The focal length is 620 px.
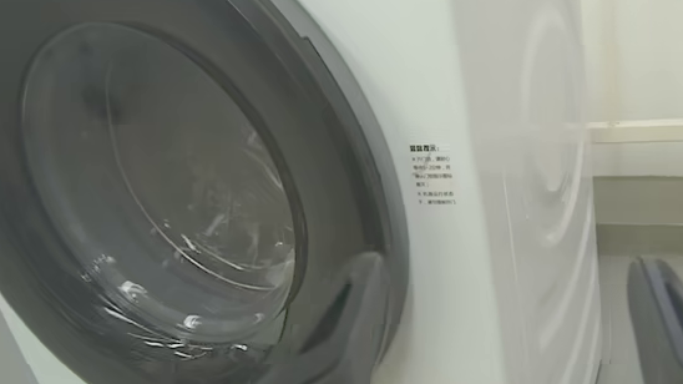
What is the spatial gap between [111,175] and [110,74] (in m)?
0.12

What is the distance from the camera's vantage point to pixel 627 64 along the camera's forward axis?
1212 mm

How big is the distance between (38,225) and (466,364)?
443 mm

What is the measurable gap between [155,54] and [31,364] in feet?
1.45

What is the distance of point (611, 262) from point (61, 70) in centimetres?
98.4

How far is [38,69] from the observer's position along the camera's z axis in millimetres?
605

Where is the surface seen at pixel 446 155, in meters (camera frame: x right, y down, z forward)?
(0.072, -0.026, 0.425)

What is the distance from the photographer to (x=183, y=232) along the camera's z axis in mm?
675

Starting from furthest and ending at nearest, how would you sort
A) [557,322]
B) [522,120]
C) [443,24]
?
[557,322] → [522,120] → [443,24]

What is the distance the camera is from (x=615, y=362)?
0.89 meters

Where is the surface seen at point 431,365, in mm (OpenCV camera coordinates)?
(73, 146, 505)

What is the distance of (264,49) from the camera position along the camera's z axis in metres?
0.42

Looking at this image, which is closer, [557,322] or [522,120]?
[522,120]

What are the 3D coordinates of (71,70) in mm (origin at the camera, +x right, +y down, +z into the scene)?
(-236, -108, 626)

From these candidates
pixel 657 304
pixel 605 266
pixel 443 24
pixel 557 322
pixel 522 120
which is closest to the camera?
pixel 657 304

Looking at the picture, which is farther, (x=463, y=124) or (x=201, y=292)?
(x=201, y=292)

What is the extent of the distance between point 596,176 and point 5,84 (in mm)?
1159

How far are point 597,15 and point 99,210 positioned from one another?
0.97 metres

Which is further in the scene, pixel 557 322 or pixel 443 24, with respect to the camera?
pixel 557 322

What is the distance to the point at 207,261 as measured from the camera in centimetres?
67.0

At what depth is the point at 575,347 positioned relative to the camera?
2.319 ft

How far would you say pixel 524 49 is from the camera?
508mm

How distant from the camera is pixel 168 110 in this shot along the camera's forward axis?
600 millimetres
